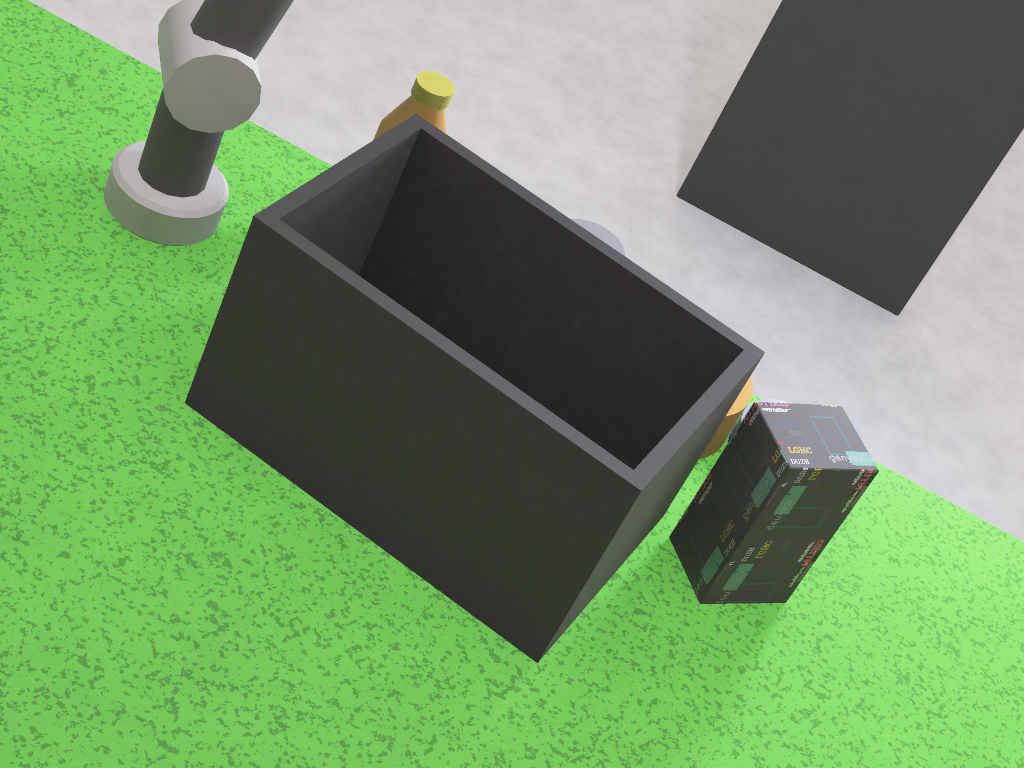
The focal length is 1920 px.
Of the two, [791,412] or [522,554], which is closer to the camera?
[522,554]

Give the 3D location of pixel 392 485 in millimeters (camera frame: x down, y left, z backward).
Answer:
(66, 78, -1256)

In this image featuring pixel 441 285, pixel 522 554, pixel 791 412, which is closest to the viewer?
pixel 522 554

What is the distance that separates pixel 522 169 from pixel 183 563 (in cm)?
227.5

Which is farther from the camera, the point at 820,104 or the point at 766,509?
the point at 820,104

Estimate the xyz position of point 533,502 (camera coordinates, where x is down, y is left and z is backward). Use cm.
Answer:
(7.4, -1.3, -120.4)

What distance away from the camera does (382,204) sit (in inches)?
54.53

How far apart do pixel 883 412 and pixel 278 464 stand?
214.6 centimetres

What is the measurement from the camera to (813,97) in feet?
10.992

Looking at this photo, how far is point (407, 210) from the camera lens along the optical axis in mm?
1392

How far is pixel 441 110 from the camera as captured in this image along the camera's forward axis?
1421mm

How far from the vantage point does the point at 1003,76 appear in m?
3.220

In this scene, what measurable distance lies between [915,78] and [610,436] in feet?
6.739

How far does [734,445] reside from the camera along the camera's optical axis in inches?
52.46

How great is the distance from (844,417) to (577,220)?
10.13 inches

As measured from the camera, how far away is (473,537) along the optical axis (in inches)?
48.89

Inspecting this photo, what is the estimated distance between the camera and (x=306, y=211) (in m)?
1.254

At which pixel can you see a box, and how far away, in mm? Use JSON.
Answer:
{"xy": [772, 503], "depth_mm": 1298}
